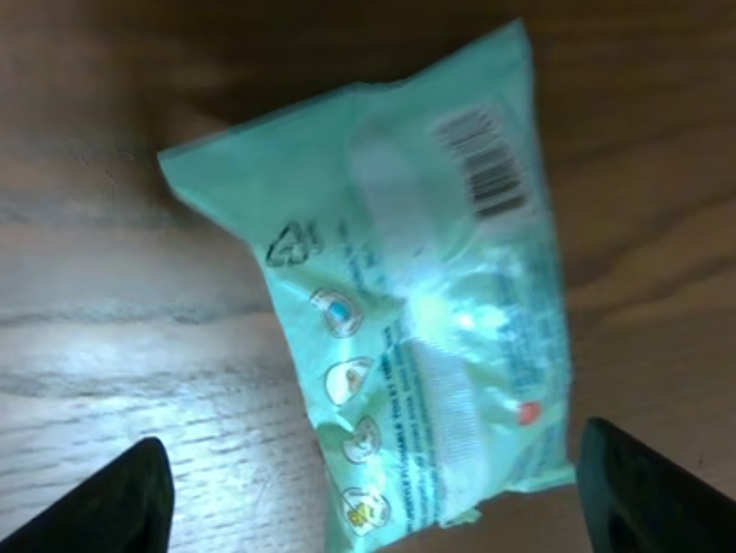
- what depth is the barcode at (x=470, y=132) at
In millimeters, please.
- ~123 millimeters
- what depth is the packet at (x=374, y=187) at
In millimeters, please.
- ~117 millimeters
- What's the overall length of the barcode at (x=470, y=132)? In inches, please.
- ~0.9 inches
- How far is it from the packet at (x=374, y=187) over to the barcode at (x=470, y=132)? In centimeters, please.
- ~2.6 centimeters
